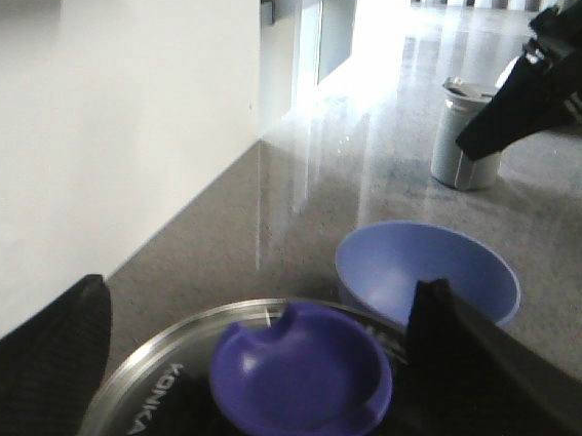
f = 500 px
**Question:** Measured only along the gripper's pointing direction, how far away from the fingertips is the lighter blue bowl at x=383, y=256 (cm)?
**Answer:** The lighter blue bowl at x=383, y=256: 32.1 cm.

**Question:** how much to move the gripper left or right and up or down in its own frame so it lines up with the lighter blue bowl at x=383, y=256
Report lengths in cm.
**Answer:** It's 11.7 cm to the right and 17.4 cm down.

